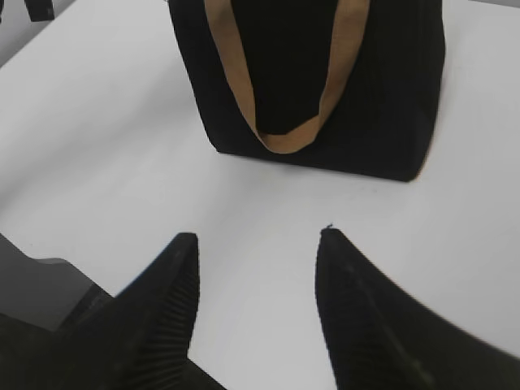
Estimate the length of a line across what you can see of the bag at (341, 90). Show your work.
True size ≈ 26.0 cm
Edge pixels: (194, 90), (439, 90)
Size in the image = 439 - 194 = 245 px
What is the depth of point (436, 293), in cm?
34.7
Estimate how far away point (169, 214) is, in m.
0.47
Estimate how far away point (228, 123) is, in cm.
44.7
